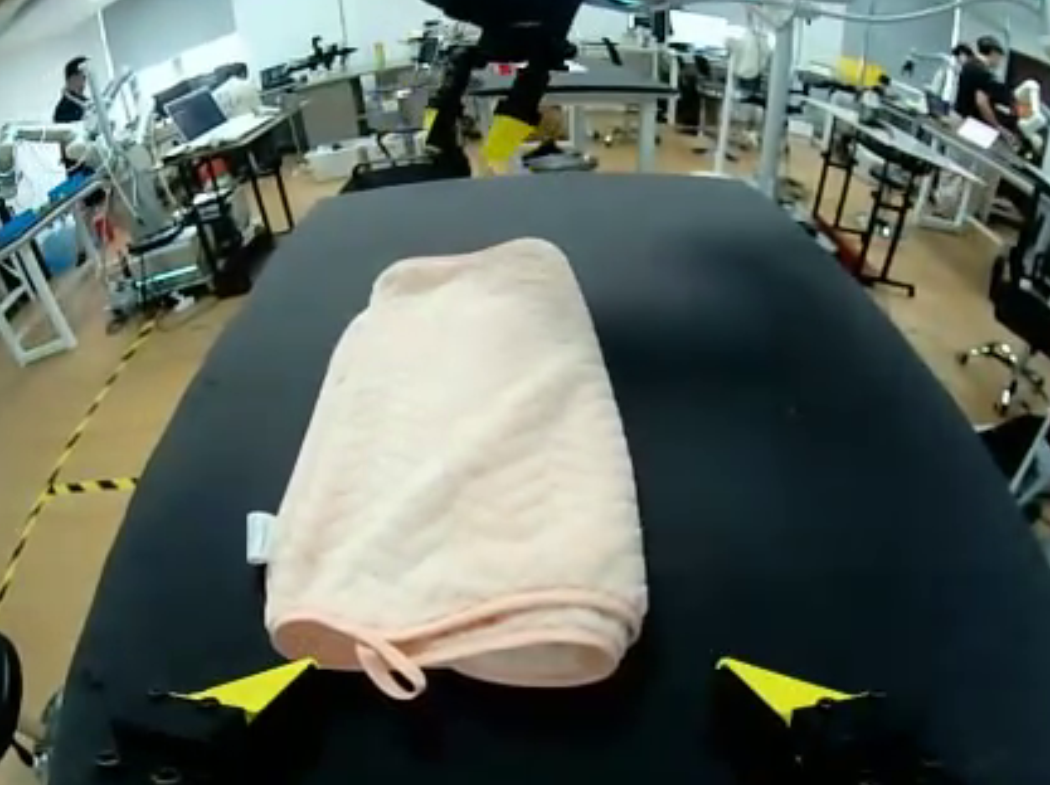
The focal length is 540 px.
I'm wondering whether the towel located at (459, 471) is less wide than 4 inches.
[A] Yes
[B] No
B
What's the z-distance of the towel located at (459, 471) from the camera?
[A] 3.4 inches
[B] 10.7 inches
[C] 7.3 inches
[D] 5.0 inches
B
